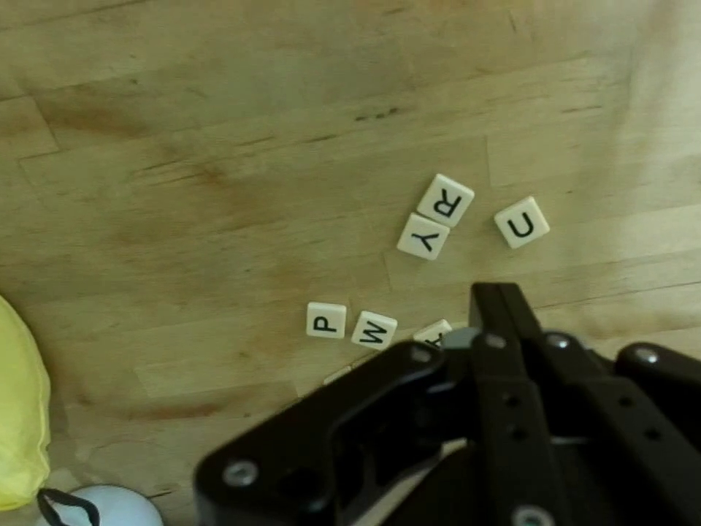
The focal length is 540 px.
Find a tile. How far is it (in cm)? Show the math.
Position in the image: (519, 220)
Endpoints: (502, 233), (541, 213)
Apparent span = √((541 - 502)² + (233 - 213)²) = 44 px
Actual span ≈ 1.9 cm
Distance from the camera = focal length × actual span / apparent span = 540 × 1.9 / 44 = 23.3 cm
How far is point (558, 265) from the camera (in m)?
0.250
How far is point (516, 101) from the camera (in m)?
0.210
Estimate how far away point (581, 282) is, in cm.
25.4
